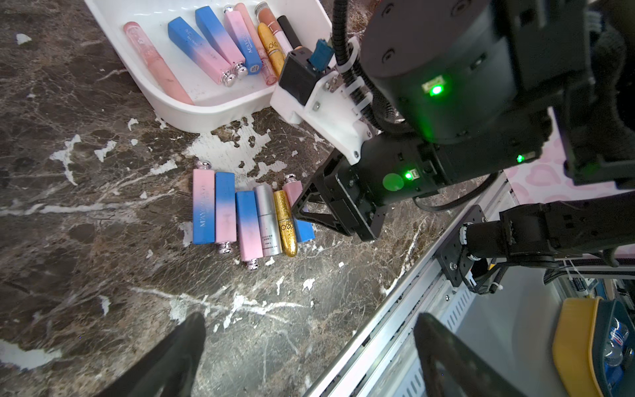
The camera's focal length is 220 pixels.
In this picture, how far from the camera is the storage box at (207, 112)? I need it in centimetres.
Approx. 19.3 centimetres
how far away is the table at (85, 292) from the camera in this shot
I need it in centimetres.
Approx. 18.2 centimetres
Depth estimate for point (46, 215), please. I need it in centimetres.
Approx. 18.0 centimetres
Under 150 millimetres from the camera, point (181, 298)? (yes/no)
No
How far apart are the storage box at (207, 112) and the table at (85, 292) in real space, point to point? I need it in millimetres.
Approx. 171 millimetres
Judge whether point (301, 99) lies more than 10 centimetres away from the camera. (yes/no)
Yes
